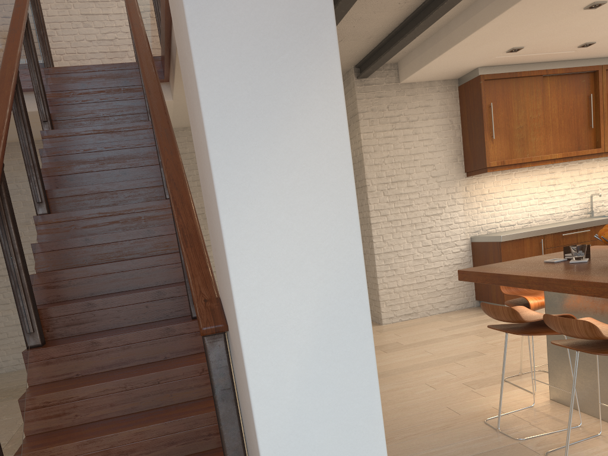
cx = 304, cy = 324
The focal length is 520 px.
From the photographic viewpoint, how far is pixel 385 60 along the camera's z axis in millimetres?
5381

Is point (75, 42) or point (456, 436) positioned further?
point (75, 42)

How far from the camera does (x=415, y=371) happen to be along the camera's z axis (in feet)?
14.6

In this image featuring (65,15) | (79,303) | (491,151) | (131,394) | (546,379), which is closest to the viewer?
(131,394)

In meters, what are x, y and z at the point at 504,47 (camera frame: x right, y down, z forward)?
(2.01, -2.78, 5.20)

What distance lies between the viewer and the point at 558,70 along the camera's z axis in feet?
19.9

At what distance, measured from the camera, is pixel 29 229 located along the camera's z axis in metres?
3.18

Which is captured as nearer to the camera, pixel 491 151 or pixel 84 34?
pixel 491 151

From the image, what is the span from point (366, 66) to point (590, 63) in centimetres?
279

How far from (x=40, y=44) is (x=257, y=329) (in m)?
4.81

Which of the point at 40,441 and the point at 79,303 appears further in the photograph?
the point at 79,303

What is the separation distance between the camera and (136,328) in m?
2.98

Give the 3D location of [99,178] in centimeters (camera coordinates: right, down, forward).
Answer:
(-160, -115, 406)

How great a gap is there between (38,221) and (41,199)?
0.17m

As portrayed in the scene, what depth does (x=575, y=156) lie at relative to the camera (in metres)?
6.32

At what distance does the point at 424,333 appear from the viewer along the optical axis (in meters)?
5.72

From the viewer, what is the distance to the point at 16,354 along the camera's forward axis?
8.11 ft

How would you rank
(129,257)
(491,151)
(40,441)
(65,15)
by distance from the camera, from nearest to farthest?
(40,441) → (129,257) → (491,151) → (65,15)

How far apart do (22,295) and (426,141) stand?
5042 millimetres

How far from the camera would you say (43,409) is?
2.55m

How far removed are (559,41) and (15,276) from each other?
552 cm

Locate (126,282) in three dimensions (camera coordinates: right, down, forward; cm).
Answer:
(-112, -27, 328)

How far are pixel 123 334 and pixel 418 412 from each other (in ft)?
6.51
